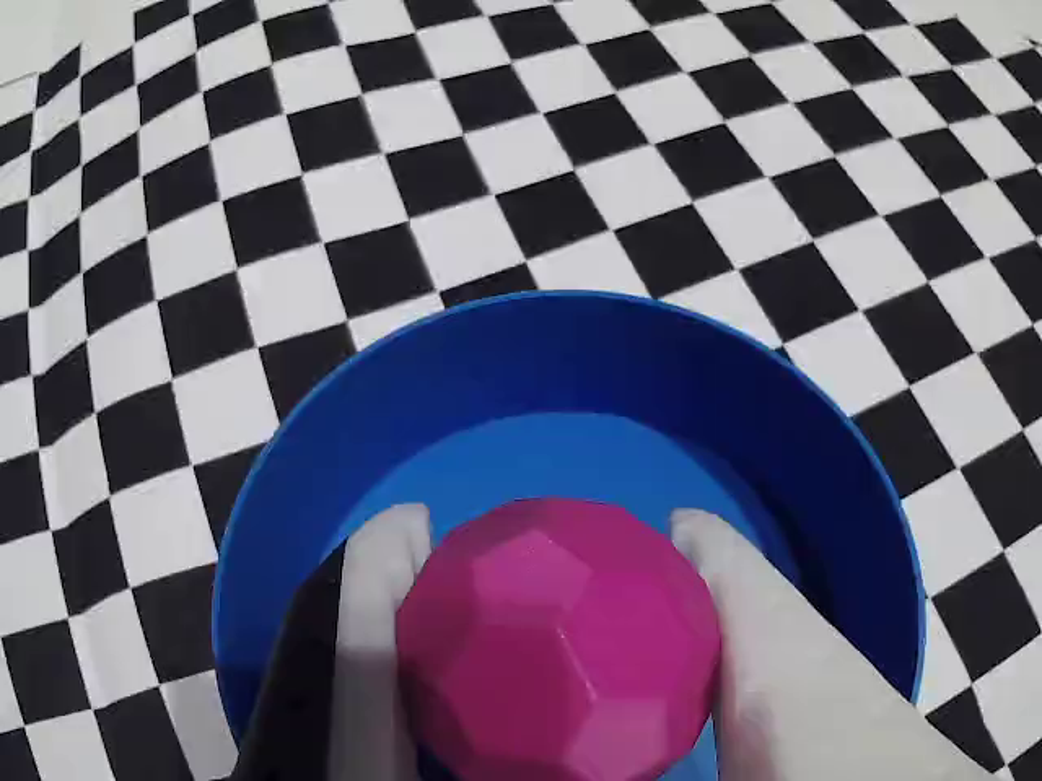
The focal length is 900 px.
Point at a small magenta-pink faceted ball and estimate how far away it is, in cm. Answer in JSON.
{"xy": [559, 630], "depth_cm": 7.5}
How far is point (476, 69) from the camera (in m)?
0.215
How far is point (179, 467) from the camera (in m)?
0.161
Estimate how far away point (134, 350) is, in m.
0.171
